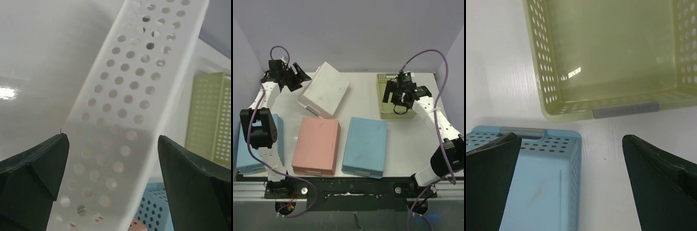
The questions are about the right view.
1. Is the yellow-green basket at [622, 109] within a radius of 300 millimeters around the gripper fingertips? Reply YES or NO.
YES.
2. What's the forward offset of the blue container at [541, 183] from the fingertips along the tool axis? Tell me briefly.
Approximately 13 millimeters.
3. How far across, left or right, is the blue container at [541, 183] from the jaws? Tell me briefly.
About 42 millimeters to the left.
